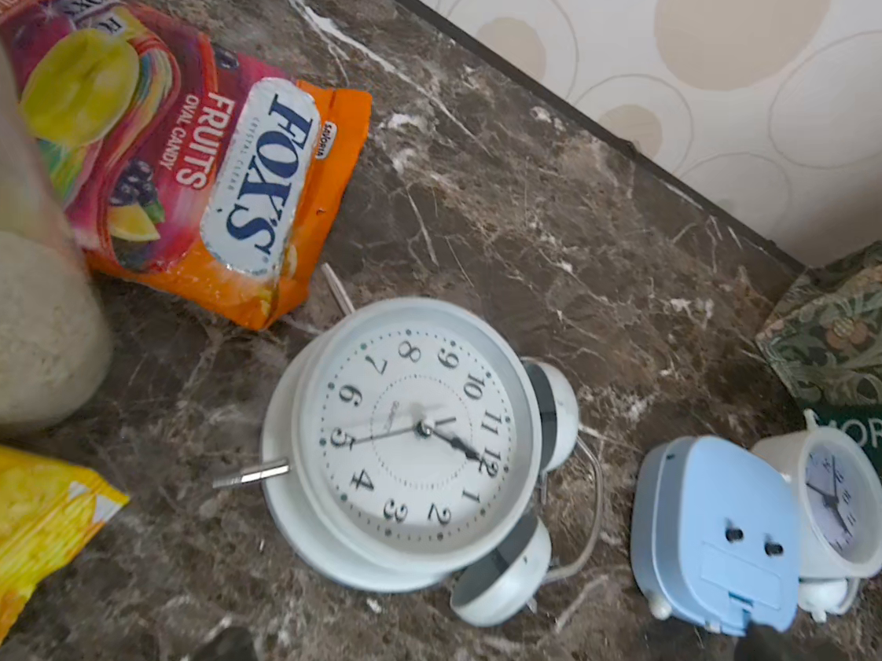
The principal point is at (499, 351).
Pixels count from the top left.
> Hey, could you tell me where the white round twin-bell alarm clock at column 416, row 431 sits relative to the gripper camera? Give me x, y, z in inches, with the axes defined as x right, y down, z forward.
[-1.3, 1.1, 8.4]
